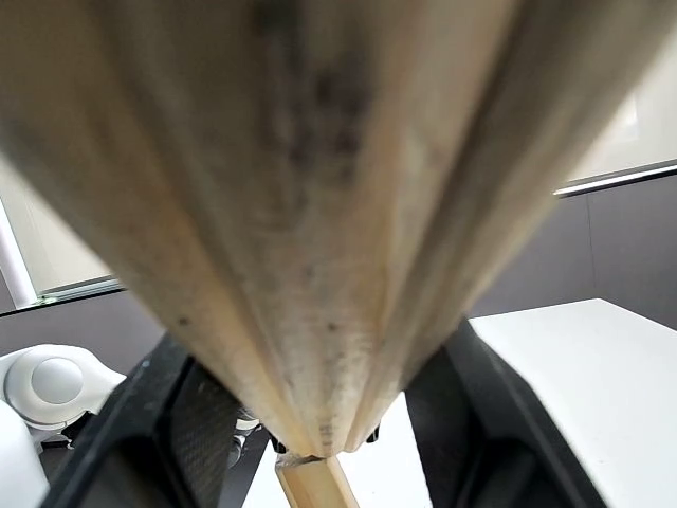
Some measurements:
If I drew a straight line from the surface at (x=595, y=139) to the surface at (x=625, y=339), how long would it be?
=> 80.1 cm
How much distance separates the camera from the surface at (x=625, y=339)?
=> 61.7 cm
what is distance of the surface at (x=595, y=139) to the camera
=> 4.1 cm
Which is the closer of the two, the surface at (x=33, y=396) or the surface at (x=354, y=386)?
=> the surface at (x=354, y=386)
